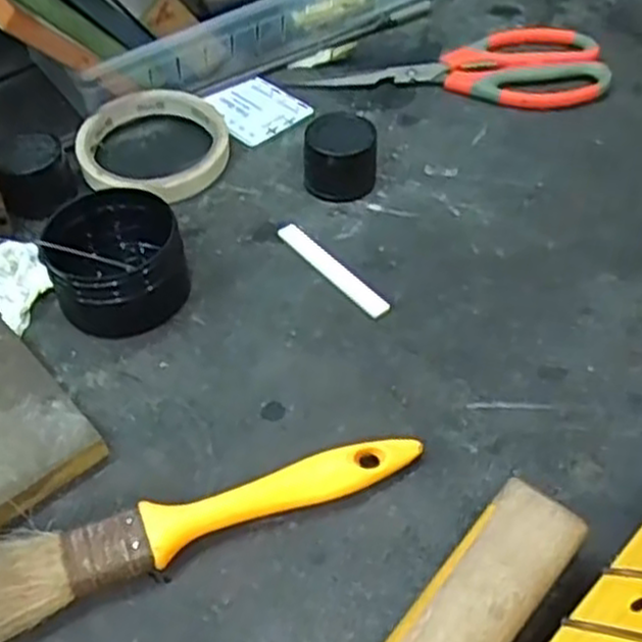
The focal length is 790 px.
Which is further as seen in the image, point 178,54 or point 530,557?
point 178,54

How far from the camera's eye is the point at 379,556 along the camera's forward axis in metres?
0.315

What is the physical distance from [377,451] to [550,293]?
0.137 meters

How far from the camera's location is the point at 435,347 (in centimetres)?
38.6

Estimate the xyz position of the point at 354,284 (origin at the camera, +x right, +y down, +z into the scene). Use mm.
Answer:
(17, -19, 412)

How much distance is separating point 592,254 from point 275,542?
22.9 centimetres

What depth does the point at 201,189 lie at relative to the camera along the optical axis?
0.470 metres

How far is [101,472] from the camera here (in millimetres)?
341

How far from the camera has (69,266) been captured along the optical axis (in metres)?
0.387

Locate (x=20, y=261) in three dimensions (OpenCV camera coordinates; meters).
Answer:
(-0.160, -0.032, 0.414)

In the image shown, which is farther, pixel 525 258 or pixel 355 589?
pixel 525 258

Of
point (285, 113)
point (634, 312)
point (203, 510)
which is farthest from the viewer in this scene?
point (285, 113)

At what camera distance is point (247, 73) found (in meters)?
0.557

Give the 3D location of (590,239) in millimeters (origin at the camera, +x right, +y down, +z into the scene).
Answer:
(143, -43, 435)

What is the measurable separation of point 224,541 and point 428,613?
91mm

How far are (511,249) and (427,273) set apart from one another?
0.049 meters

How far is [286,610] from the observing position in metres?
0.301

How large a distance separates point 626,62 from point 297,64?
21.9cm

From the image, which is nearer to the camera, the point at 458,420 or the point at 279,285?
the point at 458,420

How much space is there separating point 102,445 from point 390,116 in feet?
0.967

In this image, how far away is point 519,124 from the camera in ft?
1.646

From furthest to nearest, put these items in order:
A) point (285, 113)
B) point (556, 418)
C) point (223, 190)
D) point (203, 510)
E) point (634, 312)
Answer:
point (285, 113)
point (223, 190)
point (634, 312)
point (556, 418)
point (203, 510)

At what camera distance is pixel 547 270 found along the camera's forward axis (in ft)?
1.388
